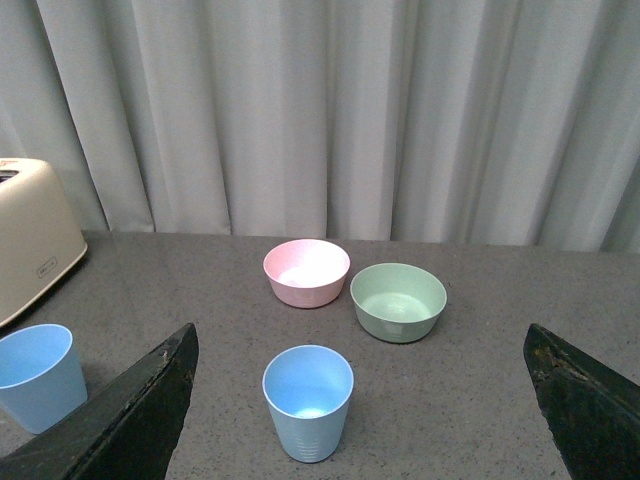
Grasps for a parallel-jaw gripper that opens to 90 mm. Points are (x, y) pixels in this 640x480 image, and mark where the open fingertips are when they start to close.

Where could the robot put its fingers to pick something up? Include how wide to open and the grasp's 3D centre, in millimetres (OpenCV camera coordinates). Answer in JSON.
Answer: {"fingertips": [[351, 340], [374, 311]], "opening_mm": 61, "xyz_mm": [52, 97, 481]}

